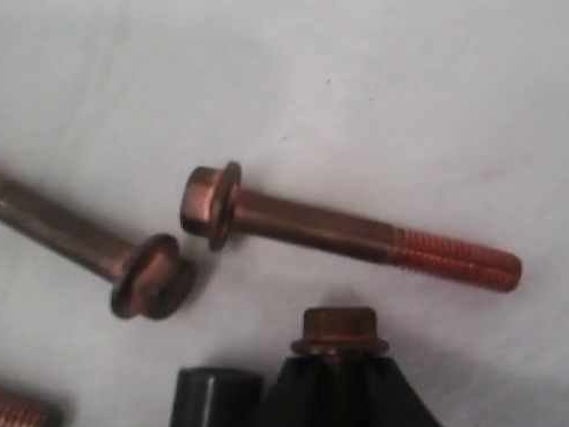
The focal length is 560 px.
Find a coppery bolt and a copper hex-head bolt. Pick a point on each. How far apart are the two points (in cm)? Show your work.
Coppery bolt: at (1, 413), depth ~ 10.5 cm
Copper hex-head bolt: at (216, 208), depth ~ 10.2 cm
Difference across the image ~ 5.5 cm
Depth difference = 10.5 - 10.2 = 0.3 cm
Total distance = sqrt(difference across the image**2 + depth difference**2) = sqrt(5.5**2 + 0.3**2) = 5.5 cm
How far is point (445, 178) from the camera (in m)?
0.12
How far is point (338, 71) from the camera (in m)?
0.12
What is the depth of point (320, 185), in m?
0.12
